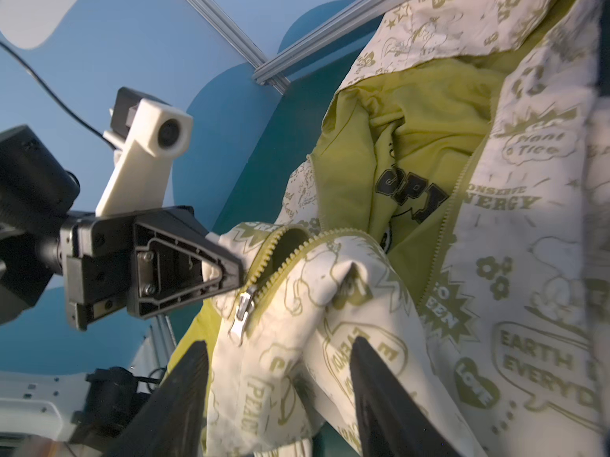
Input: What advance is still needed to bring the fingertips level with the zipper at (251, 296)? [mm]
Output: 49 mm ahead.
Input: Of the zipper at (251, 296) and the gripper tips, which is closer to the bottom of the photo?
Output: The gripper tips are nearer the bottom of the photo than the zipper at (251, 296).
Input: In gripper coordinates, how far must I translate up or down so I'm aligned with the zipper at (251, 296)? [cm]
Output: It's 2.4 cm down in the gripper's frame.
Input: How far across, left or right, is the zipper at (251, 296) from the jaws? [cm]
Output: Around 1.1 cm to the left.
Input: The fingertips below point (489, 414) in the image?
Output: No.
